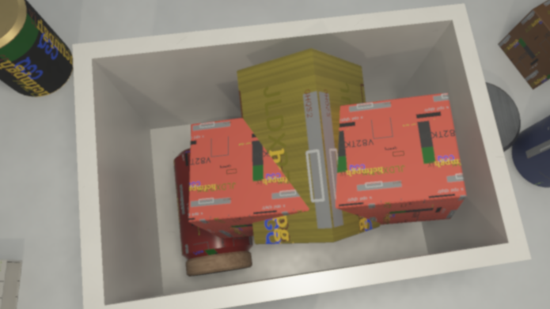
Q1. Please tell me the depth of point <273, 272> as seen from the camera.
(a) 0.916 m (b) 0.652 m (c) 0.330 m (d) 0.464 m
A1. (d)

Q2. what's the real distance point <233, 159> to the can at <6, 36>
(a) 0.245 m (b) 0.361 m (c) 0.786 m (d) 0.533 m
A2. (a)

Q3. For the can at <6, 36> and the box at <303, 138>, how much farther from the camera is the first?
(a) 0.012 m (b) 0.108 m (c) 0.052 m (d) 0.025 m
A3. (b)

Q4. distance camera point <42, 148>
(a) 0.498 m (b) 0.305 m
A4. (a)

